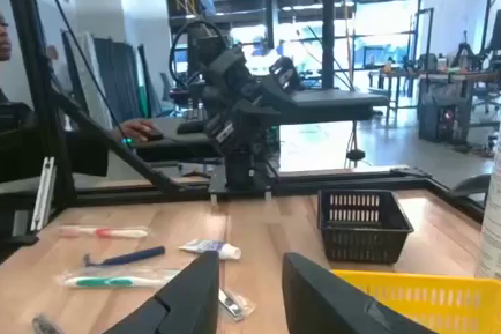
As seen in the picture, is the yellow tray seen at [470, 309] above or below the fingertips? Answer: below
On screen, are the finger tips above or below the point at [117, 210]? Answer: below
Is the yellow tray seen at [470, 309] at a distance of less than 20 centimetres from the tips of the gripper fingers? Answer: no
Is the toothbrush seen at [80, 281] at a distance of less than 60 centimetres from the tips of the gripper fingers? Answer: yes
